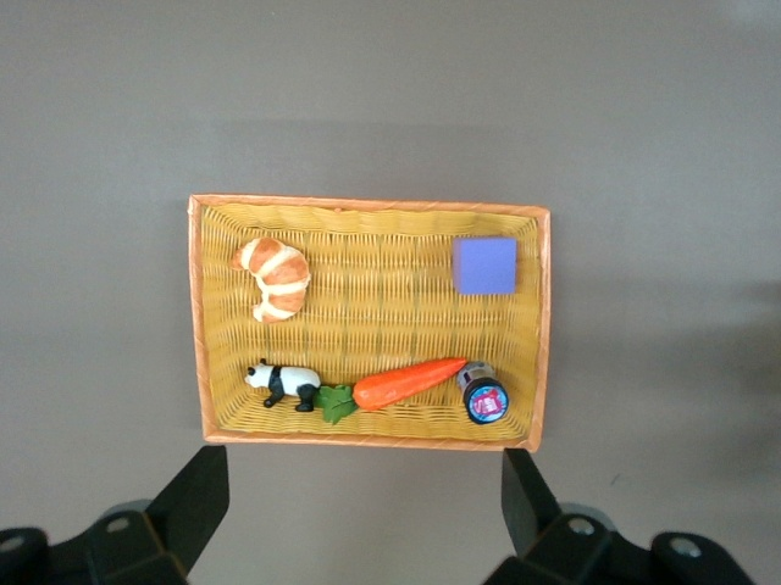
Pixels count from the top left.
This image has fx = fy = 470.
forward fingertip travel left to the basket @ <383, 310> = 42.3 cm
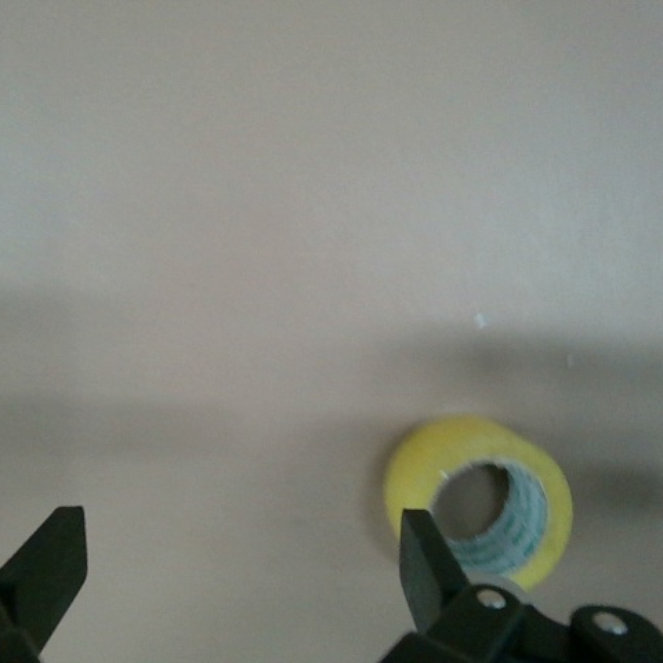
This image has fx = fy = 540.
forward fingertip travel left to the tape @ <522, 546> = 15.2 cm
